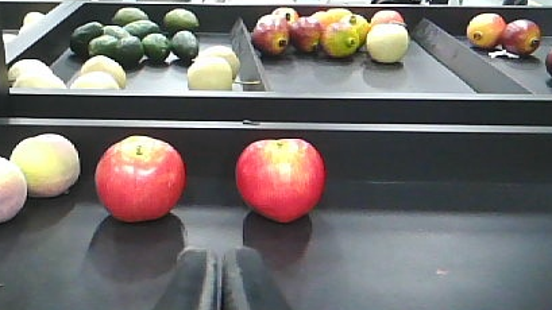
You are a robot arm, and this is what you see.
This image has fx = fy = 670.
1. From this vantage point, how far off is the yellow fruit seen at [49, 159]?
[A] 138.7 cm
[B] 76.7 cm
B
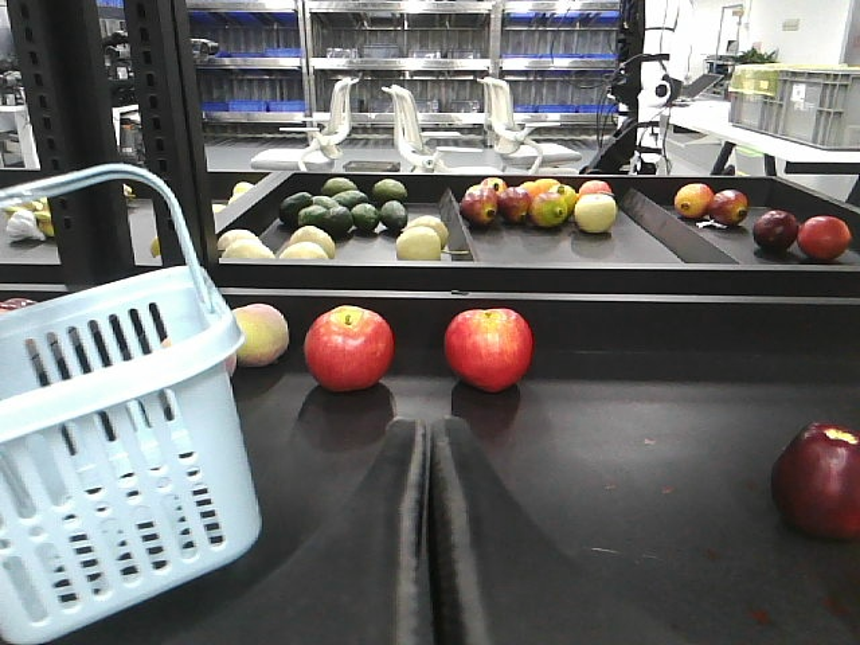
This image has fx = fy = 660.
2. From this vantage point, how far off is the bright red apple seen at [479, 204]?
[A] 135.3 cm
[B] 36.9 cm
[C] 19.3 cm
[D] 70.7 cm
A
